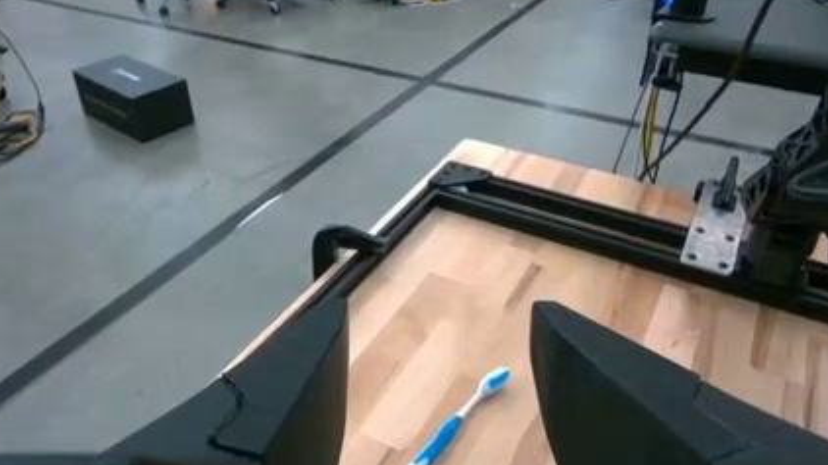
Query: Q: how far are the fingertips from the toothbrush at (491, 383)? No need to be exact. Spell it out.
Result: Forty-five centimetres
